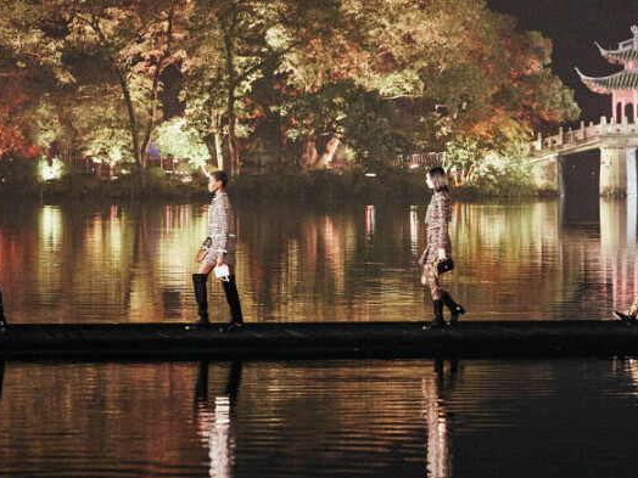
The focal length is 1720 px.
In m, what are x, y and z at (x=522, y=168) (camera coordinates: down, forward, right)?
(-3.29, 80.44, 9.46)

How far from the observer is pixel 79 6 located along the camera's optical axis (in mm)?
71931

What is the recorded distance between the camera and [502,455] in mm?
10700

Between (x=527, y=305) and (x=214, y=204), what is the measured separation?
679 cm

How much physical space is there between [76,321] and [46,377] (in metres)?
4.97

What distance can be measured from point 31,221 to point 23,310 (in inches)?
1153

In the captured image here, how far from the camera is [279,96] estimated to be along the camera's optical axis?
244ft

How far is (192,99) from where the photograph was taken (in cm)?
7327

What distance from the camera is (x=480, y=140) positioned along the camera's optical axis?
78.4 metres

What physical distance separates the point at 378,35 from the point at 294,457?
69253 mm

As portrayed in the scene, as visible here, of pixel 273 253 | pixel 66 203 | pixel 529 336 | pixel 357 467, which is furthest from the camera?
pixel 66 203

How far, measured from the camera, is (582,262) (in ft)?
104

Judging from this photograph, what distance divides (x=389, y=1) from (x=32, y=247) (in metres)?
45.5

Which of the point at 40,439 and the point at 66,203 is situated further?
the point at 66,203

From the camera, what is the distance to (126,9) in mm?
72657

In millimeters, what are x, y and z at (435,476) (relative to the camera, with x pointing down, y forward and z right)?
(1369, 10004, 669)

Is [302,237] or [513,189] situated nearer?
[302,237]

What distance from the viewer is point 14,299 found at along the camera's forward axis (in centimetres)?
2214

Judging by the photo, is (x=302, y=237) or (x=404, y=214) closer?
(x=302, y=237)

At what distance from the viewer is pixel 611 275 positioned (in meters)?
27.9

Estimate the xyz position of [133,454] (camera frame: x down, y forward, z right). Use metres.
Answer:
(1.34, 10.64, -1.15)

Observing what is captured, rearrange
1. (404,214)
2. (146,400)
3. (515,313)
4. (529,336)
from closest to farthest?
(146,400) < (529,336) < (515,313) < (404,214)

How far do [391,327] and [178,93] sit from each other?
61783mm
